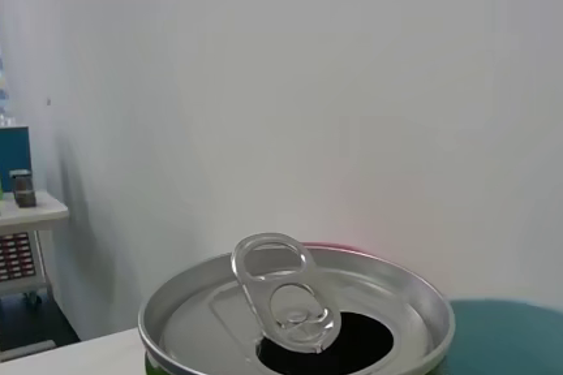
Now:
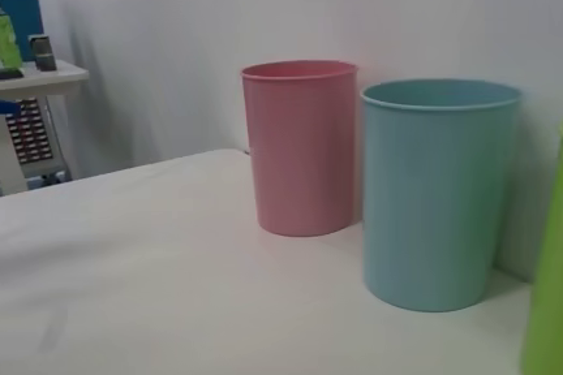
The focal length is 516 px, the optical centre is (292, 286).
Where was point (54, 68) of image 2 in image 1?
[33, 204]
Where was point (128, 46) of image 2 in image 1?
[114, 184]
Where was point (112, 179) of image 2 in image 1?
[75, 354]
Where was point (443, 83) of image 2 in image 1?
[497, 306]
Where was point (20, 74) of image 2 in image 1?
out of view
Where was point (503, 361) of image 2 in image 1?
out of view
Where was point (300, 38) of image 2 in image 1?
[302, 210]
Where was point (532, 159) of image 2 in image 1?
out of view
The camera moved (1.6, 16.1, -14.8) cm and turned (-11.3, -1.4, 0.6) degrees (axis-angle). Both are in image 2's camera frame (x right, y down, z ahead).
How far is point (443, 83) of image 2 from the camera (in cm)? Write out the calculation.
Match in image 1: (497, 306)
Lens distortion: small
Corrected for the turn = (497, 306) rotated by (11.3, 1.4, -0.6) degrees = (514, 201)
Parallax in y = 201 - 83 = 118 px
Pixels from centre = 201 - 286 = -85 px
Depth = (focal length * move down - pixels from centre * move ahead) / parallax = (516 * 16.1 - (-85) * (-14.8)) / 118 = (8307.6 - 1258) / 118 = 7049.6 / 118 = 59.7 cm
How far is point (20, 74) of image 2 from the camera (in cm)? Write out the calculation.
Match in image 1: out of view, so can't triangulate
Depth ≈ 154.0 cm
